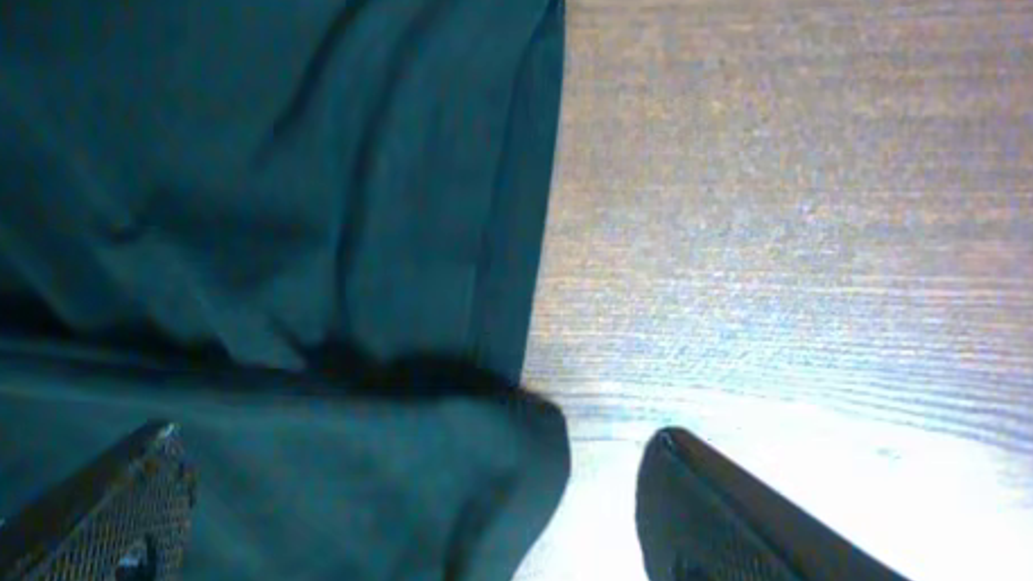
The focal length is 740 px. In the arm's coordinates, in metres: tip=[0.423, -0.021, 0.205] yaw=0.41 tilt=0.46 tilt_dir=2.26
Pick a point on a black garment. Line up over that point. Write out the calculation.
Black garment: pixel (125, 175)
Where the gripper would land: (482, 283)
Gap right in the picture: about -0.157 m
Gap up in the picture: about 0.044 m
Picture right, in the arm's axes = (cos(yaw), sin(yaw)) = (cos(0.41), sin(0.41)) = (0.917, 0.399)
Picture up, in the arm's axes = (-sin(yaw), cos(yaw)) = (-0.399, 0.917)
Move = gap right * picture right + gap up * picture up = -0.157 * (0.917, 0.399) + 0.044 * (-0.399, 0.917) = (-0.162, -0.022) m
New position = tip + move = (0.423, -0.021) + (-0.162, -0.022) = (0.261, -0.043) m
Distance to move = sqrt((-0.162)^2 + (-0.022)^2) = 0.163 m
Lined up to begin with (within 0.02 m)? 0.163 >= 0.02, so no
